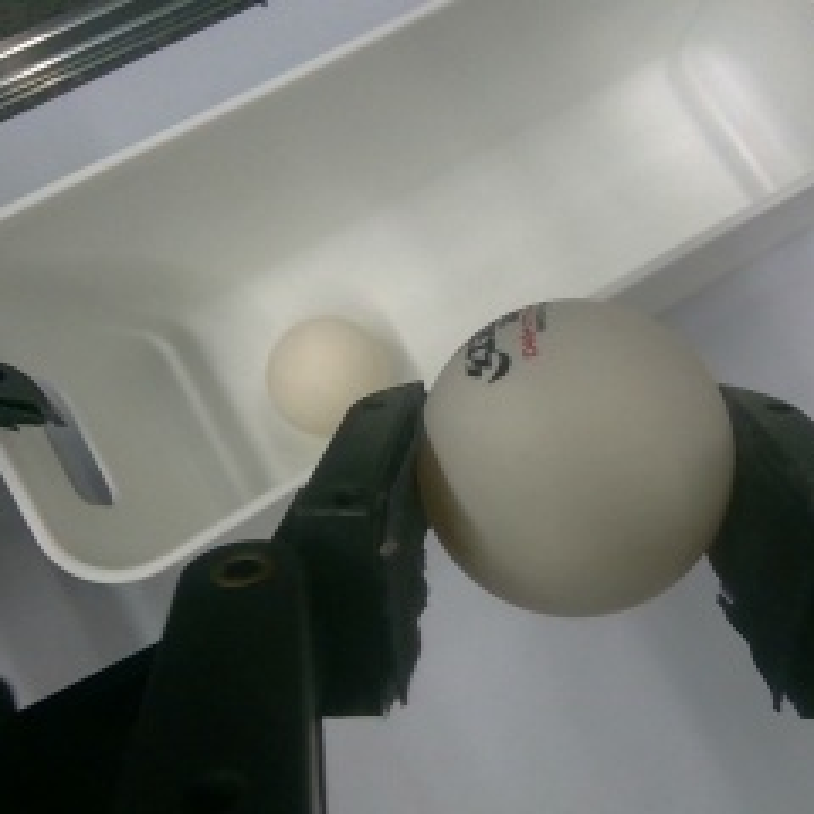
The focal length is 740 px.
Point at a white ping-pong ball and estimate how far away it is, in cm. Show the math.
Position in the image: (327, 364)
Endpoints: (279, 406), (367, 336)
Apparent size = √((367 − 279)² + (406 − 336)²) = 112 px
True size ≈ 3.5 cm
Depth = focal length × true size ÷ apparent size = 740 × 3.5 ÷ 112 = 23.1 cm
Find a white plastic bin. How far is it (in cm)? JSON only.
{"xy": [534, 147], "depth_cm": 28.6}
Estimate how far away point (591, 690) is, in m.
0.25
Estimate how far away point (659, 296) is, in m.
0.23
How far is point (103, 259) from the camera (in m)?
0.21
